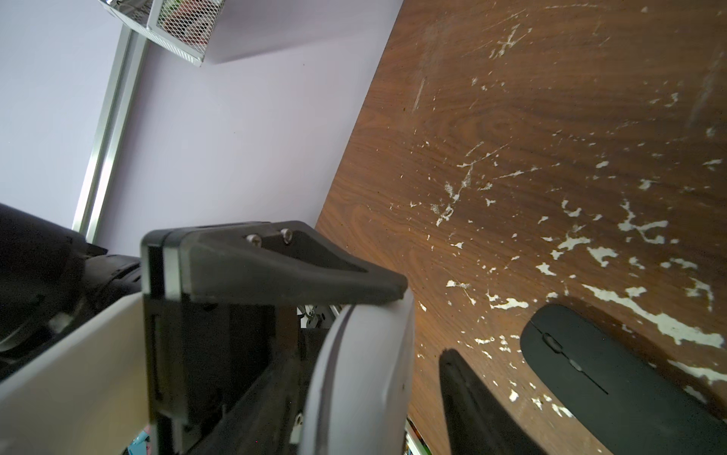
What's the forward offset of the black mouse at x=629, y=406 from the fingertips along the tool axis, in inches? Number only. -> 1.3
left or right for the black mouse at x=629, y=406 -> right
